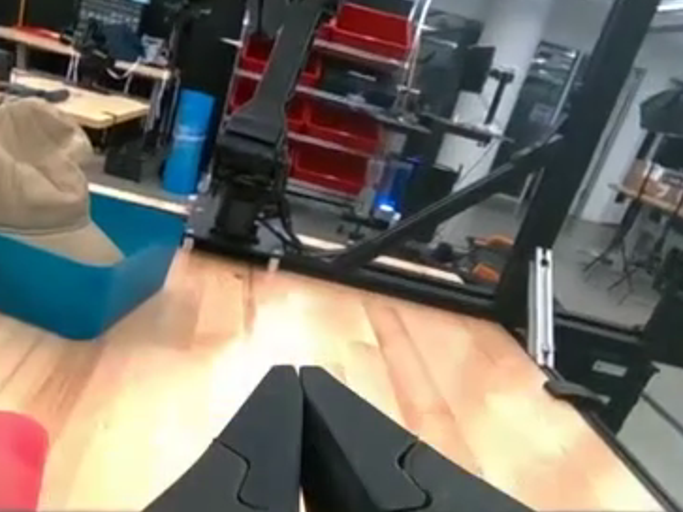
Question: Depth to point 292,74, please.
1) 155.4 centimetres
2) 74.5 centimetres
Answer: 2)

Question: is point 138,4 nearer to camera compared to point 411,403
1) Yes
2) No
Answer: 2)

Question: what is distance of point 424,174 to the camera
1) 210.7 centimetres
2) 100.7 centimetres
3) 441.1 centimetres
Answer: 3)

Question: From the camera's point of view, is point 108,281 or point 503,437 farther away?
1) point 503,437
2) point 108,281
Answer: 1)

